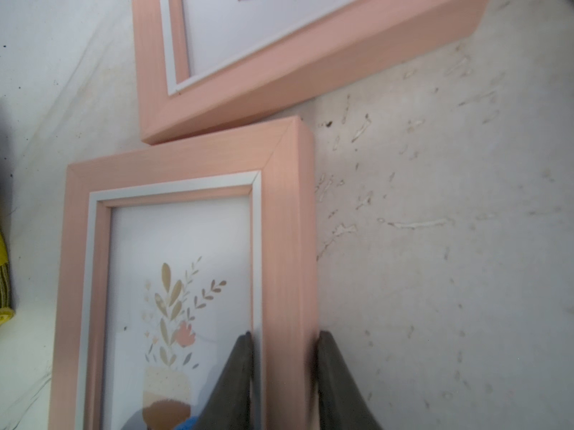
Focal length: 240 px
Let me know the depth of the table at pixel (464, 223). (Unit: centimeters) 8.3 centimeters
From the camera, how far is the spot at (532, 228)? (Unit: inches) 3.0 inches
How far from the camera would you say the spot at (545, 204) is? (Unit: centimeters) 7.6 centimeters
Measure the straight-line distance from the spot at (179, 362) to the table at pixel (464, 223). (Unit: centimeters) 13.6 centimeters
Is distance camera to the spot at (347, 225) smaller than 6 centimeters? no
